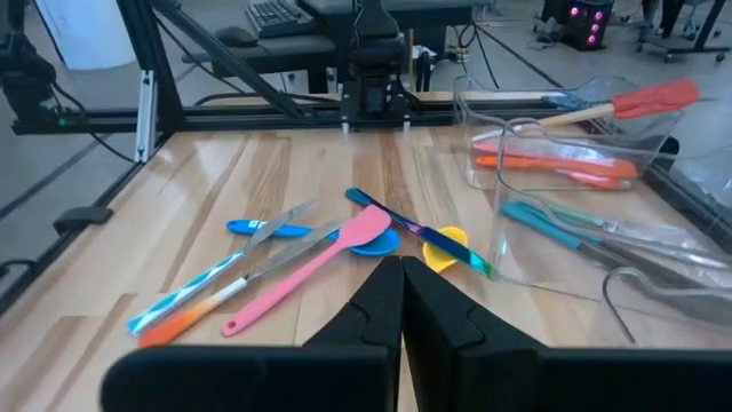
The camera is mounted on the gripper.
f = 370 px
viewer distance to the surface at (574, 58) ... 394.5 cm
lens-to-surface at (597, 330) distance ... 32.1 cm
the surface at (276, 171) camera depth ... 54.9 cm
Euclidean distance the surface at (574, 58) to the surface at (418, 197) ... 436.4 cm
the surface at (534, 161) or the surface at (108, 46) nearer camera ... the surface at (534, 161)
